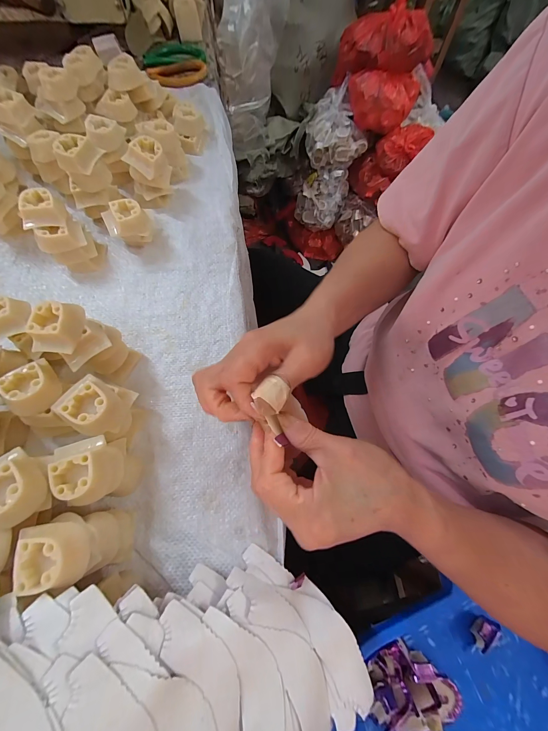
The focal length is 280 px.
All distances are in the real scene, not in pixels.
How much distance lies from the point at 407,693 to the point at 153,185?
0.74 metres

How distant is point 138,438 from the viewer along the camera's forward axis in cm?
26.9

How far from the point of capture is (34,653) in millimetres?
159

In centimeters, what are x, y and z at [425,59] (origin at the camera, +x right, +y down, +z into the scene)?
(49.5, -100.2, 91.5)

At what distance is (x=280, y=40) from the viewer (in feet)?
3.00

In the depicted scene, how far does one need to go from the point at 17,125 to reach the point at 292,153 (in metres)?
0.99

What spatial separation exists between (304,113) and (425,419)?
4.034 feet

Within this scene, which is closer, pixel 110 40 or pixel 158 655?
pixel 158 655

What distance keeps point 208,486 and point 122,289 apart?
0.790ft

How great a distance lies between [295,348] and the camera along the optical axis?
196 millimetres

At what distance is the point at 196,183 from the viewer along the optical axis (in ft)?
1.25

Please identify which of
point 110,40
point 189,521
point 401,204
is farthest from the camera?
point 110,40

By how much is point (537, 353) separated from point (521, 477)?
8.4cm

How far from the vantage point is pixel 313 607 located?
0.23 m

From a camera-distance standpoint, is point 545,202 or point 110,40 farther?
point 110,40

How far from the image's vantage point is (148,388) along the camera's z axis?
0.29 meters

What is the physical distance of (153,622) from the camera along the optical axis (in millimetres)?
187

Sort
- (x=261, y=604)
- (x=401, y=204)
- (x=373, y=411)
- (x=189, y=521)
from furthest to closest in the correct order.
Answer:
(x=373, y=411)
(x=401, y=204)
(x=189, y=521)
(x=261, y=604)

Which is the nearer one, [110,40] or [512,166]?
[512,166]

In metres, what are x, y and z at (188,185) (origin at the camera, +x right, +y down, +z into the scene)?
(-0.116, -0.243, 0.379)

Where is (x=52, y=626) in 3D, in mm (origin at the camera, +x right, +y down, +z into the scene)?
(-132, 155, 166)

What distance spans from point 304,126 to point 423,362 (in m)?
1.16

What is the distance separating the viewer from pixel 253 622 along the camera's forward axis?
0.21 meters
